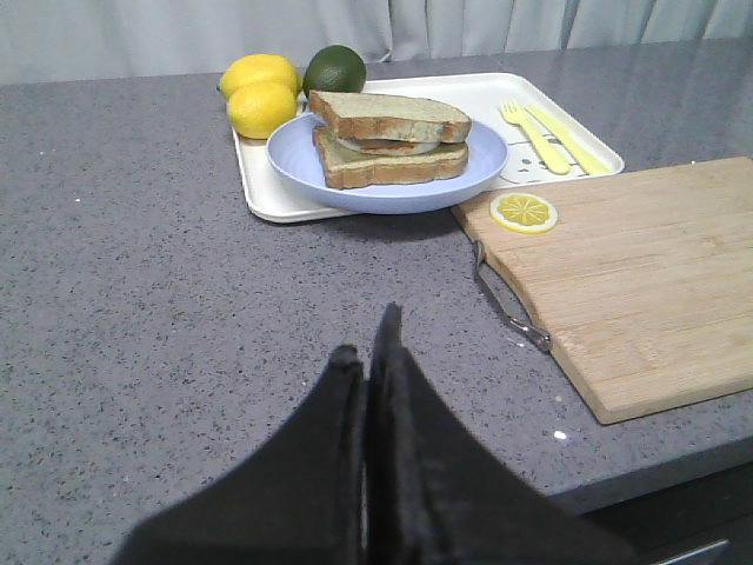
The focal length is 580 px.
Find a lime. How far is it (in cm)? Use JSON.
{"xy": [335, 70], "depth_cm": 63.2}
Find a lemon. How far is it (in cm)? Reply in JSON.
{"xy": [524, 212], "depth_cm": 49.2}
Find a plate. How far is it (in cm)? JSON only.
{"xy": [291, 152], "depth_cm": 55.6}
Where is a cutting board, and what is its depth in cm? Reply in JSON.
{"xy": [637, 283], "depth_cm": 43.3}
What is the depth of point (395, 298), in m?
0.432
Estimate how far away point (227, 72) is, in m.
0.628
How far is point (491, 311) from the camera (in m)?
0.425
